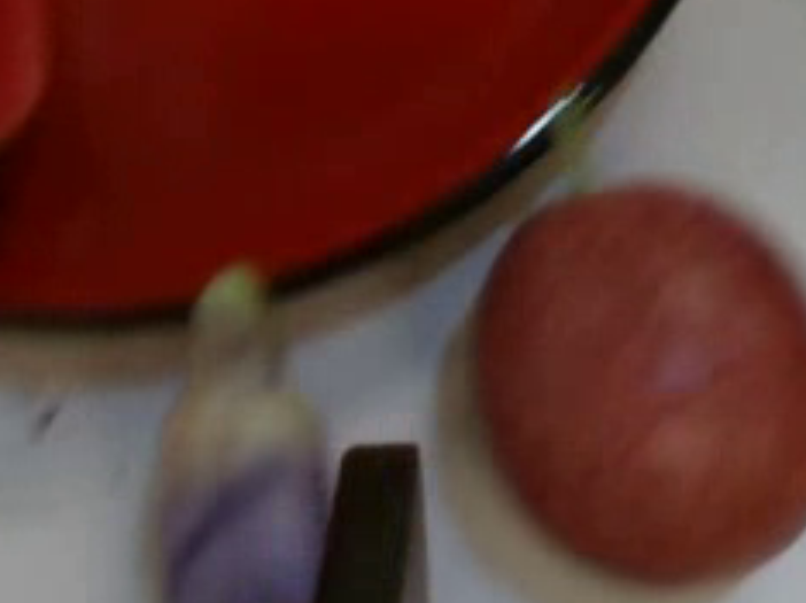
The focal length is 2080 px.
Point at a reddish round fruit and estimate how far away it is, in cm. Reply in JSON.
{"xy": [656, 370], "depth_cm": 32.5}
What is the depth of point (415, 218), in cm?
35.3
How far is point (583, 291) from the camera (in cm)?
33.0
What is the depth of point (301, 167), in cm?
39.0
